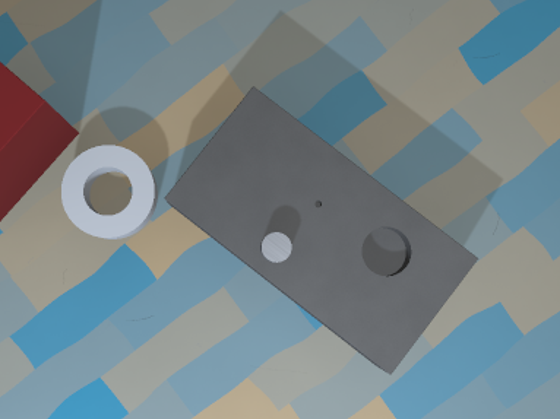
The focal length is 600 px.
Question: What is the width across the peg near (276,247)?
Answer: 1.8 centimeters

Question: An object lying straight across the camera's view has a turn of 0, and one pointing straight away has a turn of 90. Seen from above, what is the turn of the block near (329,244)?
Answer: 38 deg

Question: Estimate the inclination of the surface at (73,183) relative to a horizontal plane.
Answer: 0 deg

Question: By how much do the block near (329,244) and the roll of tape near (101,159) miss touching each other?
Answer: 0.9 centimeters

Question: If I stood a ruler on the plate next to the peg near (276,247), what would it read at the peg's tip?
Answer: 1.1 centimeters

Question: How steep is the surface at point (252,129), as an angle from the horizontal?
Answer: 0 deg

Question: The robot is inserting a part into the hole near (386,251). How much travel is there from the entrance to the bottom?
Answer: 1.1 centimeters

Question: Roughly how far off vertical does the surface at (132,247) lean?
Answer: 90 deg

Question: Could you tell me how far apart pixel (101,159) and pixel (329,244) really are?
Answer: 15.6 centimeters

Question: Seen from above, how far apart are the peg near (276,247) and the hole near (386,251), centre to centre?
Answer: 6.9 centimeters

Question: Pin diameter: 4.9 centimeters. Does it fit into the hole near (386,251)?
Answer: no

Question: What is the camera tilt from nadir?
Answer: 8 deg

